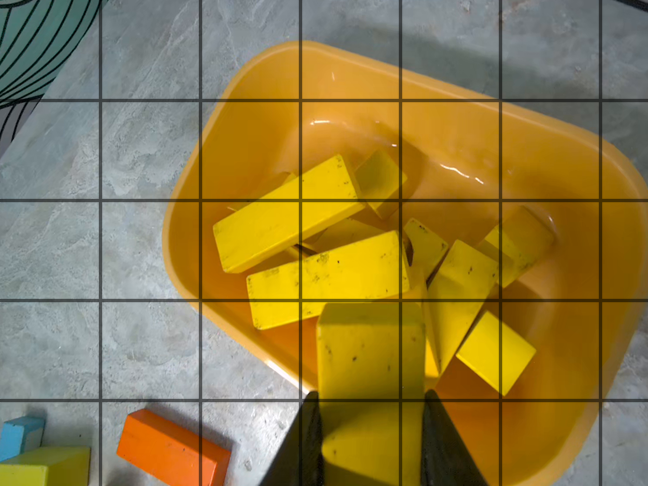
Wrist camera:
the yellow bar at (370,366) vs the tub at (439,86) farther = tub
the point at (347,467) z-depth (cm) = 8.1
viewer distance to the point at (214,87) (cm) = 28.3
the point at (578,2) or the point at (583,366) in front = point at (583,366)
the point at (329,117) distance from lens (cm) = 22.6
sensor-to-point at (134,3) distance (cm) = 33.9
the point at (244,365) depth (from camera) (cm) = 23.0
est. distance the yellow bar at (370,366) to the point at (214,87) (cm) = 28.5
